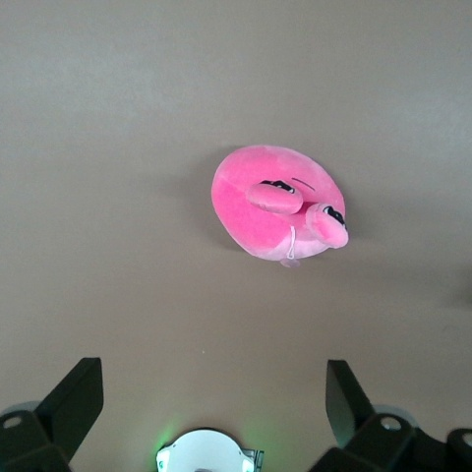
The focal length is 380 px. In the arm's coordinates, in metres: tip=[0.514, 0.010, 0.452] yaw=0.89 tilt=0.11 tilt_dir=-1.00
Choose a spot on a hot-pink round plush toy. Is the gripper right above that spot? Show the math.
Hot-pink round plush toy: pixel (278, 204)
Going straight down, the gripper lands at: (240, 236)
Offset right in the image ~ 0.044 m
Offset up in the image ~ 0.051 m
Image right, in the arm's axes = (cos(yaw), sin(yaw)) = (cos(0.89), sin(0.89)) = (0.629, 0.777)
Image up, in the arm's axes = (-sin(yaw), cos(yaw)) = (-0.777, 0.629)
Move = offset right * image right + offset up * image up = 0.044 * (0.629, 0.777) + 0.051 * (-0.777, 0.629) = (-0.012, 0.066) m
Goal = tip + move = (0.514, 0.010) + (-0.012, 0.066) = (0.502, 0.076) m
Length of the move = sqrt((-0.012)**2 + 0.066**2) = 0.067 m
Lined up (within 0.02 m)? 0.067 >= 0.02, so no
